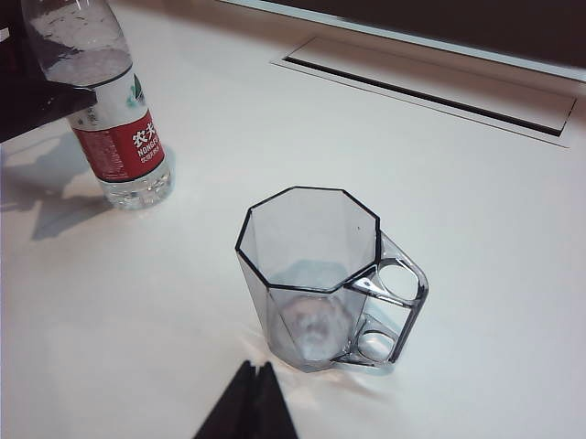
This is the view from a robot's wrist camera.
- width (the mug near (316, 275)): 88 mm
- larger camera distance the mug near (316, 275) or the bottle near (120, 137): The bottle
